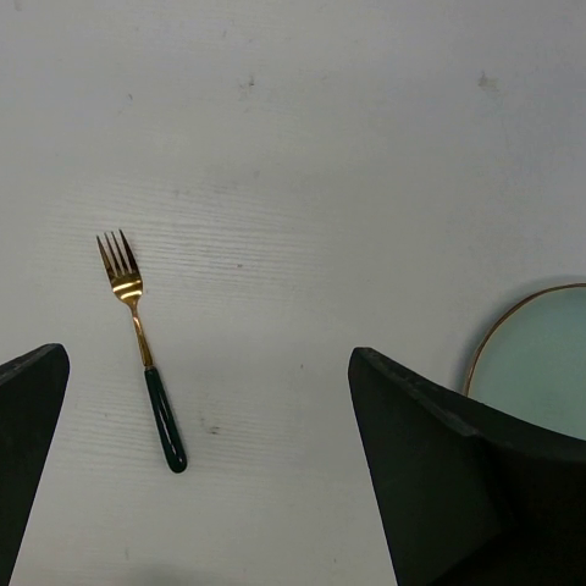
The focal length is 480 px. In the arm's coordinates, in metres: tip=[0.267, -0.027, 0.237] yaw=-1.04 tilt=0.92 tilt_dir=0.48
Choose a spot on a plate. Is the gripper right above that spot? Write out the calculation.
Plate: pixel (546, 365)
Going straight down, the gripper lands at: (199, 334)
Error right in the picture ≈ 0.281 m
Error up in the picture ≈ -0.025 m
Picture right, in the arm's axes = (cos(yaw), sin(yaw)) = (cos(-1.04), sin(-1.04)) = (0.506, -0.862)
Picture up, in the arm's axes = (-sin(yaw), cos(yaw)) = (0.862, 0.506)
Move = error right * picture right + error up * picture up = 0.281 * (0.506, -0.862) + (-0.025) * (0.862, 0.506) = (0.121, -0.255) m
Goal = tip + move = (0.267, -0.027) + (0.121, -0.255) = (0.388, -0.282) m
Distance to move = sqrt(0.121^2 + (-0.255)^2) = 0.282 m
Lined up (within 0.02 m)? 0.282 >= 0.02, so no
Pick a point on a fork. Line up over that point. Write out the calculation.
Fork: pixel (121, 265)
Going straight down, the gripper lands at: (199, 334)
Error right in the picture ≈ -0.062 m
Error up in the picture ≈ 0.053 m
Picture right, in the arm's axes = (cos(yaw), sin(yaw)) = (cos(-1.04), sin(-1.04)) = (0.506, -0.862)
Picture up, in the arm's axes = (-sin(yaw), cos(yaw)) = (0.862, 0.506)
Move = error right * picture right + error up * picture up = -0.062 * (0.506, -0.862) + 0.053 * (0.862, 0.506) = (0.014, 0.080) m
Goal = tip + move = (0.267, -0.027) + (0.014, 0.080) = (0.281, 0.053) m
Distance to move = sqrt(0.014^2 + 0.080^2) = 0.081 m
Already lined up (within 0.02 m)? 0.081 >= 0.02, so no
